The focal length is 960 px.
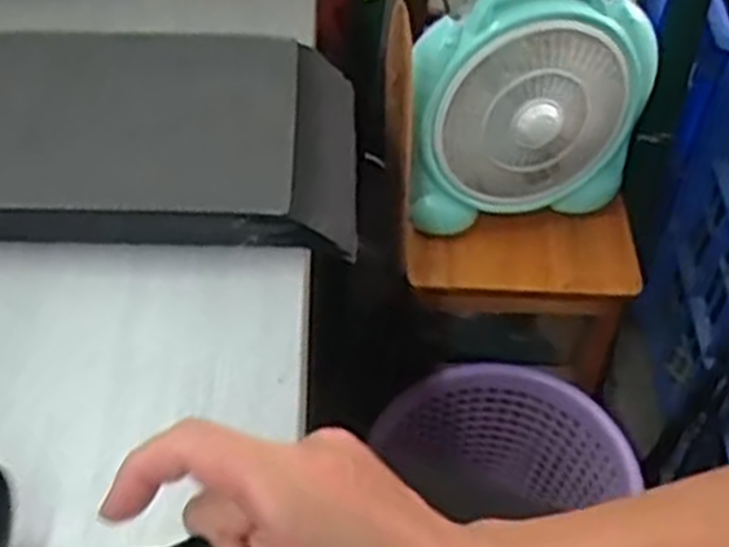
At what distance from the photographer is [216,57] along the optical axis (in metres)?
0.572

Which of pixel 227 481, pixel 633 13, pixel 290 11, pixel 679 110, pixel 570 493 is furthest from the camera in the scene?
pixel 679 110

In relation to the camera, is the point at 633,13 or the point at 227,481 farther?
the point at 633,13

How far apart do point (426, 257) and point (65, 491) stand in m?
0.541

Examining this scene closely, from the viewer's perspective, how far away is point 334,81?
0.612m

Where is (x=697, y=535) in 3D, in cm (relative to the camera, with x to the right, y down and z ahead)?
(12.3, 9.7, 35.6)

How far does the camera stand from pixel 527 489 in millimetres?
1026

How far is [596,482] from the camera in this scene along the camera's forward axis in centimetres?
100.0

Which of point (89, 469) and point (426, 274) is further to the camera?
point (426, 274)

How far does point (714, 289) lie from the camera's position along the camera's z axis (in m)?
1.078

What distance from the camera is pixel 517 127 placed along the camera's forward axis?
870mm

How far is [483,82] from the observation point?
86.1 centimetres

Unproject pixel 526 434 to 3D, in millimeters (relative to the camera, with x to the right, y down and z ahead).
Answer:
(173, 173, 1027)

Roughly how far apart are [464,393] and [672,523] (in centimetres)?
67.9

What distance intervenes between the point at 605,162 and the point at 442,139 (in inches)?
6.59

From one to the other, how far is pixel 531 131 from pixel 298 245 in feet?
1.299

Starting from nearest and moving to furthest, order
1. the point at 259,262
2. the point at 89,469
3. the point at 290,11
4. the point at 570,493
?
the point at 89,469
the point at 259,262
the point at 290,11
the point at 570,493

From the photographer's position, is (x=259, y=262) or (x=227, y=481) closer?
(x=227, y=481)

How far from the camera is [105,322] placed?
499 millimetres

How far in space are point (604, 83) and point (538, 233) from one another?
0.152 metres

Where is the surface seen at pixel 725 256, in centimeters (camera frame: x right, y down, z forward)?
(38.7, -1.8, 105.0)

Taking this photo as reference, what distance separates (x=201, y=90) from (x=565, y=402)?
0.600 metres

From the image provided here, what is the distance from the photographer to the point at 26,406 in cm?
46.6
